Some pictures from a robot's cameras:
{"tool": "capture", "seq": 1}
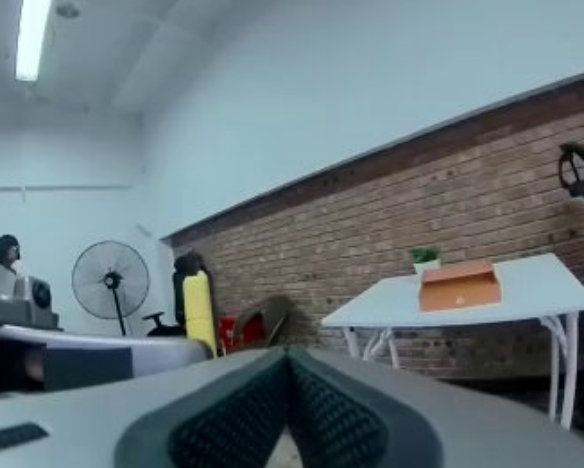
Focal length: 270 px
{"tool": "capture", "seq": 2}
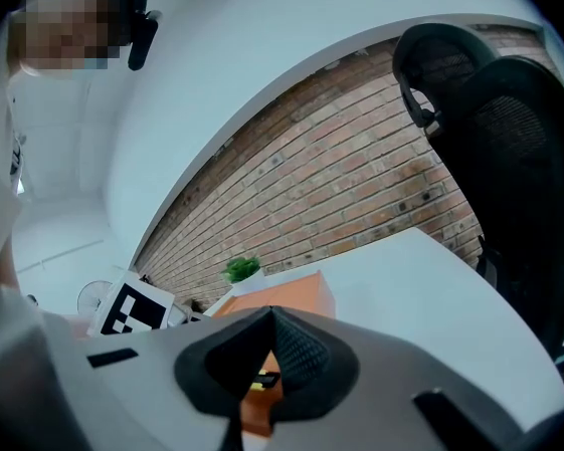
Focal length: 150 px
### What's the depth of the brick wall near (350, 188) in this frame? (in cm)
approximately 59 cm

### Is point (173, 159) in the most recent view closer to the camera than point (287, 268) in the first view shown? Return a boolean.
true

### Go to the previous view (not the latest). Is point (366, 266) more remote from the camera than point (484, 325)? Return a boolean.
true

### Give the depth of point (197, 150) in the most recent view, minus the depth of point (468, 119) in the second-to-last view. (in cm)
-50 cm

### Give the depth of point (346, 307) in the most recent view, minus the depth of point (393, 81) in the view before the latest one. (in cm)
-99 cm

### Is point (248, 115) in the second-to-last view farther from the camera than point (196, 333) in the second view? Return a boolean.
true

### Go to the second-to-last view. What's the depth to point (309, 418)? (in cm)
approximately 9 cm

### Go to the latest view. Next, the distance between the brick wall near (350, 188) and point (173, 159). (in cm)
approximately 99 cm

